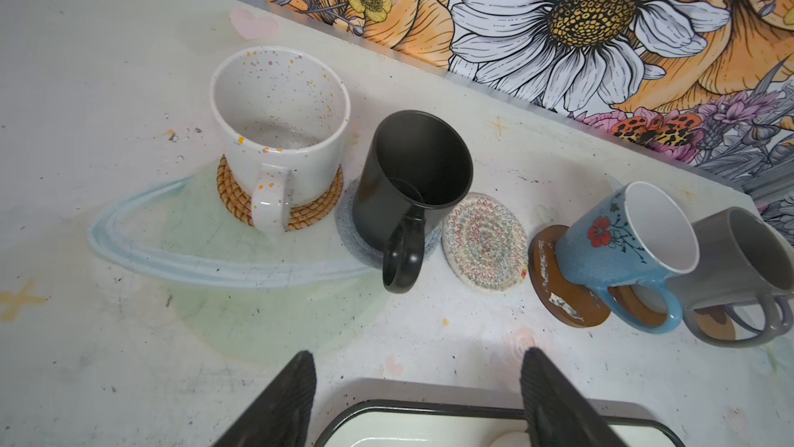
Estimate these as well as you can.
You point straight at the white mug @ (280, 103) after moving 11.9 centimeters to the left and 3.6 centimeters up.
The beaded coaster @ (483, 232) is located 25.0 centimeters from the end effector's fingertips.
Lining my fingers up with the blue mug @ (631, 244) takes a sideways move of 18.0 centimeters to the right.
